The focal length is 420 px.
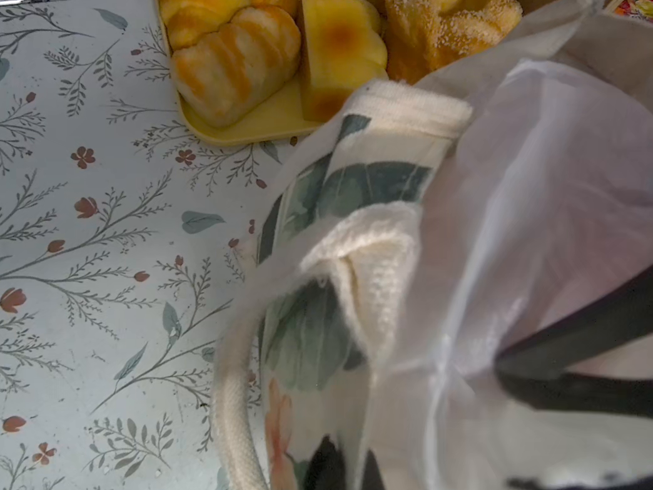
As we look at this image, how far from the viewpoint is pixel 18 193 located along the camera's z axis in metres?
0.317

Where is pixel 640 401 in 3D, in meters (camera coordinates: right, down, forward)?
(0.082, 0.038, 0.106)

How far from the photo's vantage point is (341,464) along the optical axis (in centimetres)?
8.7

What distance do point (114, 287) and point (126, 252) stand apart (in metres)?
0.025

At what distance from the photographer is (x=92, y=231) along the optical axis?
32.0cm

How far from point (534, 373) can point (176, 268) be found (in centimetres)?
27.1

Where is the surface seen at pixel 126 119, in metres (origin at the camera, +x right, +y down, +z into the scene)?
(-0.163, -0.097, 0.351)

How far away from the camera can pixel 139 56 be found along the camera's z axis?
0.369 m

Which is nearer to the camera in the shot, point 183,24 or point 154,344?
point 154,344

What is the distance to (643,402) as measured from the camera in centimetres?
10.6

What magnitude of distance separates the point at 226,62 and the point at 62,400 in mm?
249

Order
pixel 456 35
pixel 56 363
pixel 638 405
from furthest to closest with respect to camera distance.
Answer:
pixel 456 35 > pixel 56 363 > pixel 638 405

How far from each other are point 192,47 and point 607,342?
33.4cm

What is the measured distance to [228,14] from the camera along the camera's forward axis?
14.20 inches

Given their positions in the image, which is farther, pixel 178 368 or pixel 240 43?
pixel 240 43

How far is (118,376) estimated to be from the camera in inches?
11.65

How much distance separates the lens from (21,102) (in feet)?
1.105

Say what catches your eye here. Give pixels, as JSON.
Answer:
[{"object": "thin white plastic bag", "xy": [558, 221]}]
